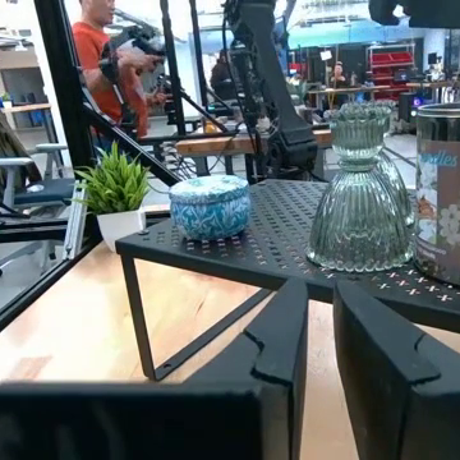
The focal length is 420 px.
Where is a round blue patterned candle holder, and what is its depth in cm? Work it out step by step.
Position in the image: (211, 205)
Endpoints: (171, 210), (250, 205)
Size in the image = sqrt((250 - 171)^2 + (210 - 205)^2) = 79 px
Real size: about 5.9 cm
Depth = focal length * real size / size in the image = 420 * 5.9 / 79 = 31.4 cm
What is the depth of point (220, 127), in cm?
212.9
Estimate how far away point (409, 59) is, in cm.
395.6
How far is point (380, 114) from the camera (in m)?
0.241
